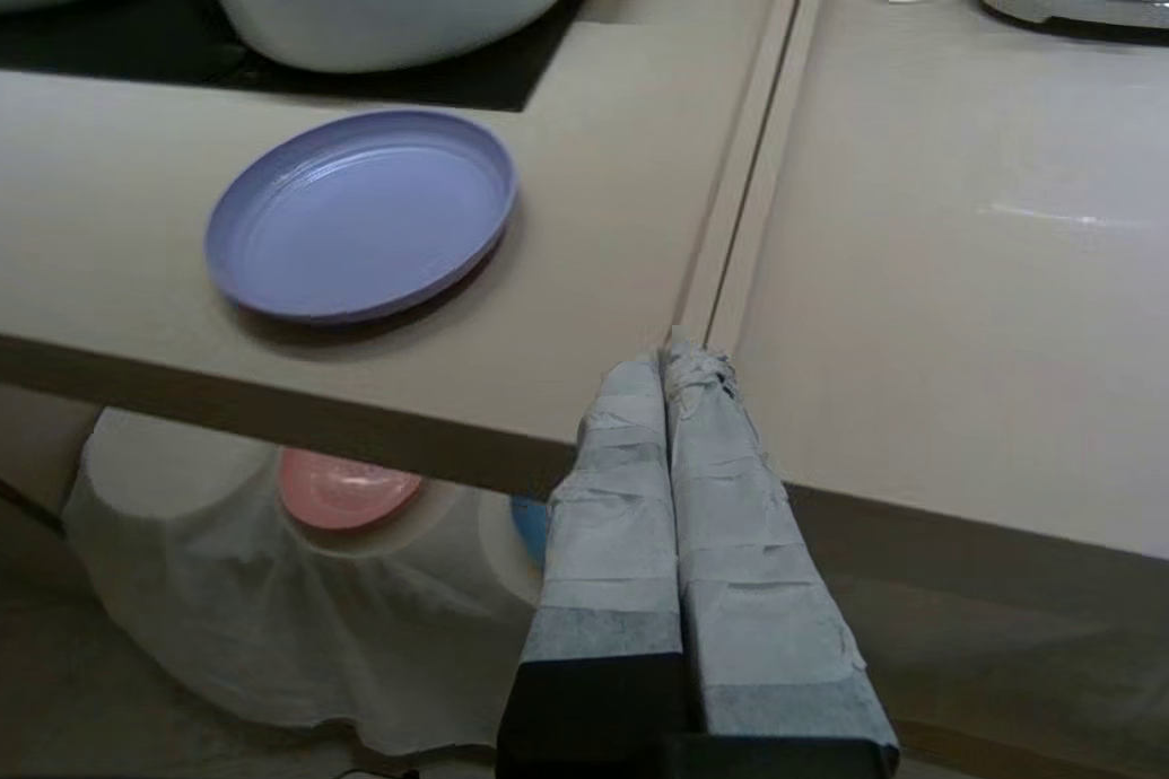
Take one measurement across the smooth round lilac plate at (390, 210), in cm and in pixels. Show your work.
Real size: about 19.3 cm
Endpoints: (207, 259), (515, 177)
Size in the image = sqrt((515 - 207)^2 + (259 - 177)^2) = 319 px
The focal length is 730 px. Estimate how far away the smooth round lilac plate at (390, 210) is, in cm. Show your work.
Depth = focal length * real size / size in the image = 730 * 19.3 / 319 = 44.2 cm
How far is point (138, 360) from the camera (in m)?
0.414
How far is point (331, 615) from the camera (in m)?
0.854
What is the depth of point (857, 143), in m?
0.465
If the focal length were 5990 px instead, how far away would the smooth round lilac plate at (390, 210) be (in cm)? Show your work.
Depth = focal length * real size / size in the image = 5990 * 19.3 / 319 = 362.4 cm
